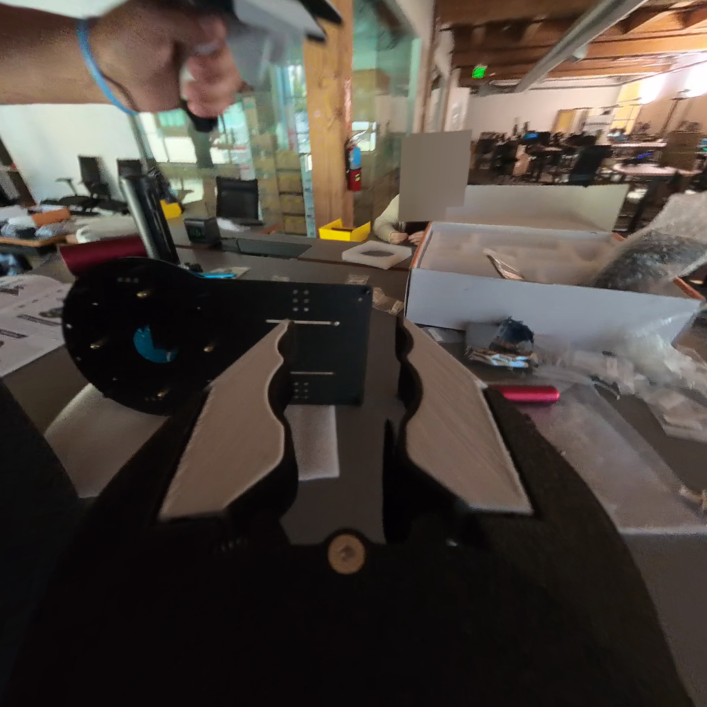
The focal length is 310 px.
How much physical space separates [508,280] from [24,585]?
0.51 meters

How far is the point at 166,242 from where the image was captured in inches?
23.87

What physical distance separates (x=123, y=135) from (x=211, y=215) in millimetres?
1660

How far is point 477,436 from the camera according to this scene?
78 mm

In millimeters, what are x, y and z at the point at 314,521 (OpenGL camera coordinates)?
(-30, -129, -241)

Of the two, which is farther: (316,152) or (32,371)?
(316,152)

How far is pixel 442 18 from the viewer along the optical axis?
476.9 cm

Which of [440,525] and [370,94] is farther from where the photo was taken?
[370,94]

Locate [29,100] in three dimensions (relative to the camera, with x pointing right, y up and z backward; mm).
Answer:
(-288, 224, -276)

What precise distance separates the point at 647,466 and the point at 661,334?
7.81 inches

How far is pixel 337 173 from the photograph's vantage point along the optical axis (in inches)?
101.25

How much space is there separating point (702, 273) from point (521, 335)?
163.18 inches

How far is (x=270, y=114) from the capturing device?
13.017 feet

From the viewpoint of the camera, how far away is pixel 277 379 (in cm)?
9.8

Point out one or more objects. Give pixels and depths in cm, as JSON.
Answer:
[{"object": "foil packet", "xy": [499, 351], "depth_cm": 39.6}, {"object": "black plate", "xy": [218, 334], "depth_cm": 29.9}, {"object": "open white box", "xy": [543, 302], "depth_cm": 40.7}]

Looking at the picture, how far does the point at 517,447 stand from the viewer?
2.93 inches

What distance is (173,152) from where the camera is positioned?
14.921ft

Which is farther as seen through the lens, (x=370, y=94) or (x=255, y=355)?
(x=370, y=94)
